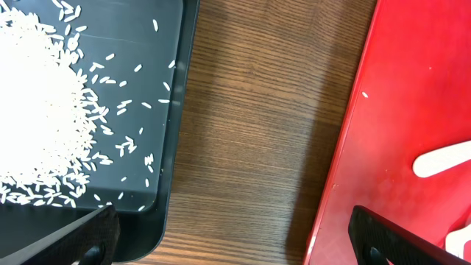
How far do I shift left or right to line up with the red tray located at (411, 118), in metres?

0.154 m right

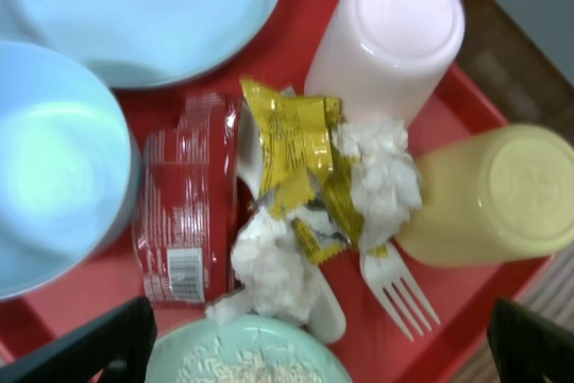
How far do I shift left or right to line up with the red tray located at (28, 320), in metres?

0.158 m left

